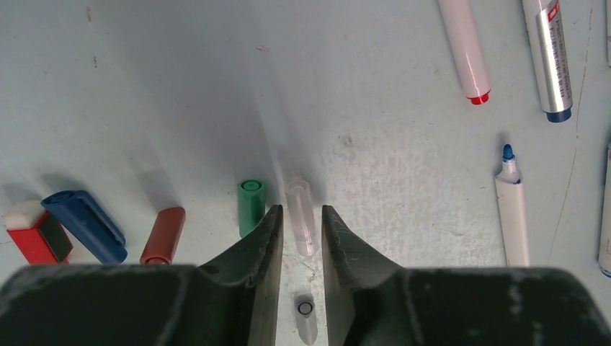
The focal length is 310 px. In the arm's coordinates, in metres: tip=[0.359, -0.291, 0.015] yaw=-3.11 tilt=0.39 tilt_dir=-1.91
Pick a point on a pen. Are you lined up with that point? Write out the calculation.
Pen: at (537, 18)
Where the gripper would land: (302, 208)
Offset right in the image ≈ 0.090 m
Offset up in the image ≈ 0.082 m
Image right, in the arm's axes = (cos(yaw), sin(yaw)) = (cos(-3.11), sin(-3.11)) = (-1.000, -0.032)
Image up, in the arm's axes = (-sin(yaw), cos(yaw)) = (0.032, -1.000)
Move = offset right × image right + offset up × image up = 0.090 × (-1.000, -0.032) + 0.082 × (0.032, -1.000) = (-0.087, -0.085) m
Goal = tip + move = (0.359, -0.291) + (-0.087, -0.085) = (0.272, -0.376) m
Distance to move = √((-0.087)² + (-0.085)²) = 0.122 m
Lined up (within 0.02 m)? 0.122 ≥ 0.02, so no
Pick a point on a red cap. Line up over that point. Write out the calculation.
Red cap: at (480, 100)
Where the gripper would land: (302, 208)
Offset right in the image ≈ 0.075 m
Offset up in the image ≈ 0.052 m
Image right, in the arm's axes = (cos(yaw), sin(yaw)) = (cos(-3.11), sin(-3.11)) = (-1.000, -0.032)
Image up, in the arm's axes = (-sin(yaw), cos(yaw)) = (0.032, -1.000)
Move = offset right × image right + offset up × image up = 0.075 × (-1.000, -0.032) + 0.052 × (0.032, -1.000) = (-0.073, -0.054) m
Goal = tip + move = (0.359, -0.291) + (-0.073, -0.054) = (0.286, -0.345) m
Distance to move = √((-0.073)² + (-0.054)²) = 0.091 m
Lined up before moving (within 0.02 m)? 0.091 ≥ 0.02, so no
